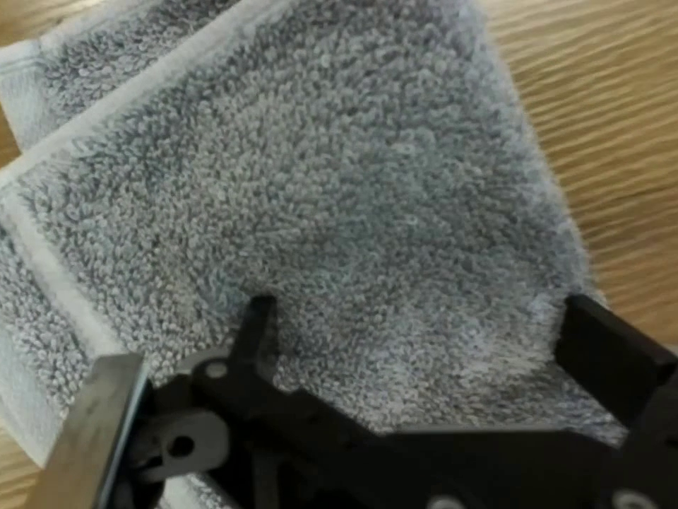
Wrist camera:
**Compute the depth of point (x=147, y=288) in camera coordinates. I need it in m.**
about 0.167 m

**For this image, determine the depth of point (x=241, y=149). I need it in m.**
about 0.157 m

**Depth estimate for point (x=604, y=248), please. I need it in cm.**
about 17.5 cm

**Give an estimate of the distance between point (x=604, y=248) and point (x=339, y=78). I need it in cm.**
about 10.4 cm

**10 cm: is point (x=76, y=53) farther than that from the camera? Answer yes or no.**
yes

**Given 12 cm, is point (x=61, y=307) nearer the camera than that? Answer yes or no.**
no

